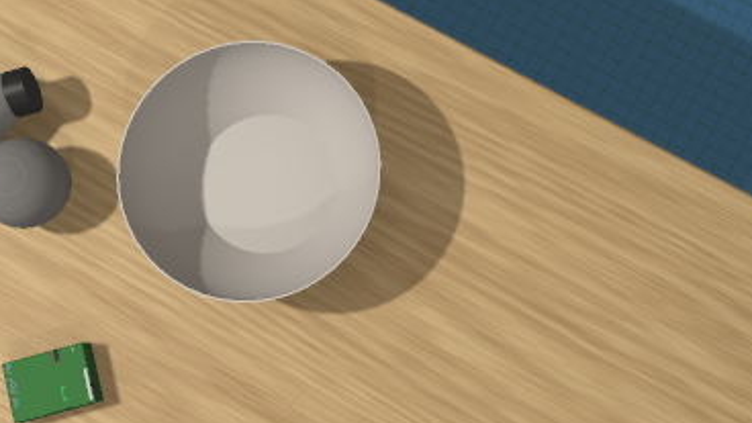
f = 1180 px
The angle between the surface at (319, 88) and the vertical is 33 deg.
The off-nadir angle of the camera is 10 deg.
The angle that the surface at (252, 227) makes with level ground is 0 deg.
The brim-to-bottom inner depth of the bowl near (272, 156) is 5 cm.
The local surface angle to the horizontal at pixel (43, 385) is 0 deg.
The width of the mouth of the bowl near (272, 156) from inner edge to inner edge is 16 cm.
